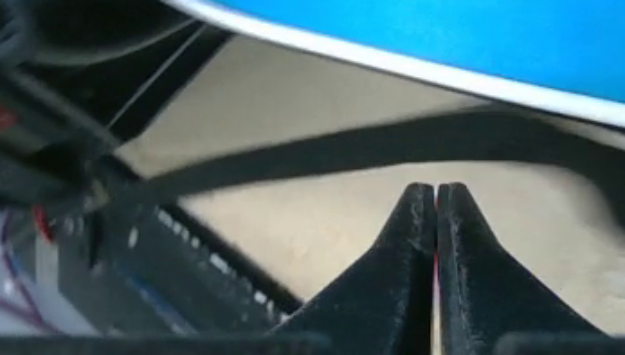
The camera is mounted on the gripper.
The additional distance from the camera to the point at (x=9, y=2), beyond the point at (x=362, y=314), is 9.2 centimetres.
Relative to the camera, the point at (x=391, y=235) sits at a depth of 11.3 centimetres.
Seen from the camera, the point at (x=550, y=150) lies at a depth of 27.4 centimetres.
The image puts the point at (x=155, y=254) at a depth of 49.8 centimetres.
